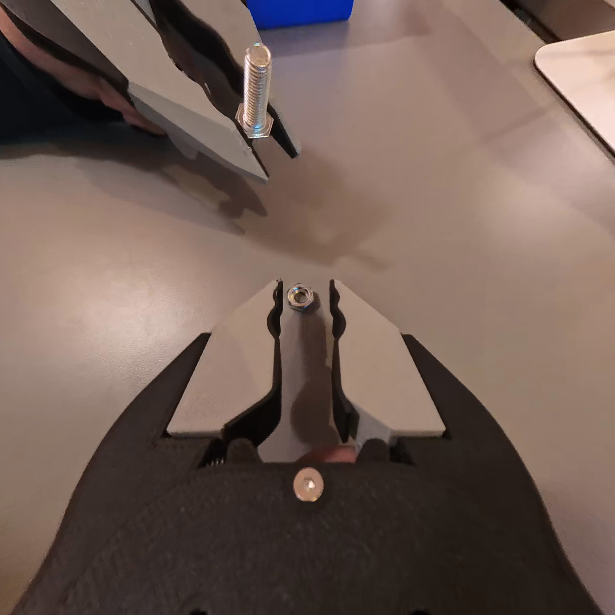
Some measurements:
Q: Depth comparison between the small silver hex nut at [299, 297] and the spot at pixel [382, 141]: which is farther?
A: spot at pixel [382, 141]
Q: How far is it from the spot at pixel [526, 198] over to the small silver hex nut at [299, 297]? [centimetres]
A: 19.9
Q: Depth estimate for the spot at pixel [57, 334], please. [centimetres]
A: 16.6
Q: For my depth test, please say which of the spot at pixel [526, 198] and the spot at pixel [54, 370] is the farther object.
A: spot at pixel [526, 198]
